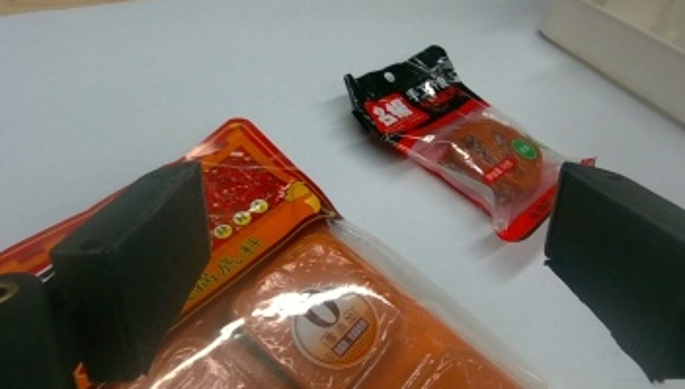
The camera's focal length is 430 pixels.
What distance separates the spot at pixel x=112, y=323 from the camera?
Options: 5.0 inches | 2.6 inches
2.6 inches
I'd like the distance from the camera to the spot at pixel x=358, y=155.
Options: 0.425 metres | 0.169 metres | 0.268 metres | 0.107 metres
0.268 metres
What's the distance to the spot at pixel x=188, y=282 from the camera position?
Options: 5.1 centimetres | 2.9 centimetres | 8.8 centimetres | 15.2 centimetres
8.8 centimetres
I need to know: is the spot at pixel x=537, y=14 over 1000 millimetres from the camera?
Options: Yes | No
No
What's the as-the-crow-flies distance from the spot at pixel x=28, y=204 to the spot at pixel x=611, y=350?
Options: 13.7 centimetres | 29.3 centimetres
29.3 centimetres
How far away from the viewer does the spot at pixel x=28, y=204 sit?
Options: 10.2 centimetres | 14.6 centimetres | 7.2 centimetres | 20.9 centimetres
20.9 centimetres
